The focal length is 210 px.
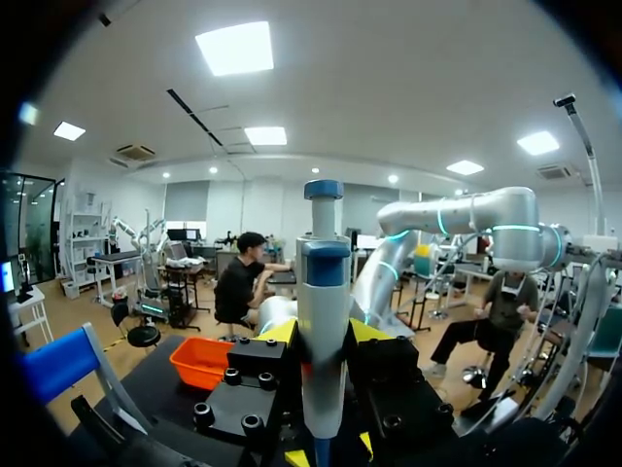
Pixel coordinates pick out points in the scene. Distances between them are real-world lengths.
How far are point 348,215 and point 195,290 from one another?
411.7cm

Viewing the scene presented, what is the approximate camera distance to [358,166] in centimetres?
398.0

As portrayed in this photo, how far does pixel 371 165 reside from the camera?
3751 millimetres

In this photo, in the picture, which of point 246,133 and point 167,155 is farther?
point 167,155

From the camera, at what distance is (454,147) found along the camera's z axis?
2.50 metres

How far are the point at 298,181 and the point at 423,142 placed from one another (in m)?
3.36

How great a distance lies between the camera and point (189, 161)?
3249mm

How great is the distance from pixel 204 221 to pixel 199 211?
1.060ft

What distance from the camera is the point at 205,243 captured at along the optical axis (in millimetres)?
4864

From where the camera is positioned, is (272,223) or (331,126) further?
(272,223)

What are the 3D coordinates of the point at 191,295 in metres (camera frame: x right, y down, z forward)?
(-2.143, 0.857, 2.872)

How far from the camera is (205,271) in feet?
15.43

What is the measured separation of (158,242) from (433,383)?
3831 millimetres

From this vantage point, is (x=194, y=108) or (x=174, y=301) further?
(x=174, y=301)

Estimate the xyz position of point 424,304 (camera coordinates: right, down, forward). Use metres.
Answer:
(1.260, 0.738, 2.228)

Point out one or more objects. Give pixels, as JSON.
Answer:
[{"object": "pipette", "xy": [323, 322]}]

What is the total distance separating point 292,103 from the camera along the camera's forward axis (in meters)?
1.97

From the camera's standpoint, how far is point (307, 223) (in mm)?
5275
